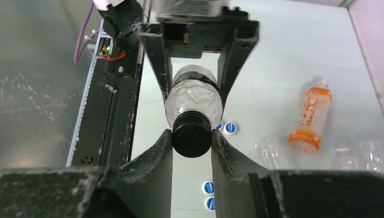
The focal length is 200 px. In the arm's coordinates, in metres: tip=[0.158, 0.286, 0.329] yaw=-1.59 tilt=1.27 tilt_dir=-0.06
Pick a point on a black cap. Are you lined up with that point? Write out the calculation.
Black cap: pixel (192, 136)
Where the gripper would land if lowered vertically: (192, 132)
Error right in the picture ≈ -0.001 m
Error up in the picture ≈ -0.003 m
Picture right, in the arm's axes = (cos(yaw), sin(yaw)) = (cos(-1.59), sin(-1.59)) = (-0.019, -1.000)
Picture up, in the arm's axes = (-sin(yaw), cos(yaw)) = (1.000, -0.019)
Move = error right * picture right + error up * picture up = -0.001 * (-0.019, -1.000) + (-0.003) * (1.000, -0.019) = (-0.003, 0.001) m
New position = tip + move = (0.158, 0.286) + (-0.003, 0.001) = (0.155, 0.287) m
Length of the move = sqrt((-0.003)^2 + 0.001^2) = 0.003 m
Lined up (within 0.02 m)? 0.003 < 0.02, so yes
